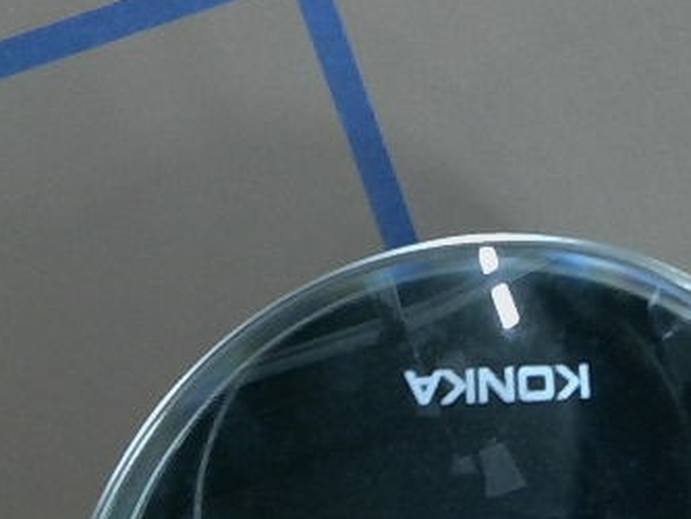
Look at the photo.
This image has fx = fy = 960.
Is point (x=285, y=142) nearer than 15 centimeters to the camera or not?

No.

What's the distance to point (x=123, y=92) from the camera position?

28.2 centimeters.

If I'm looking through this camera, how far away is point (x=77, y=52)?

28.1 centimeters.

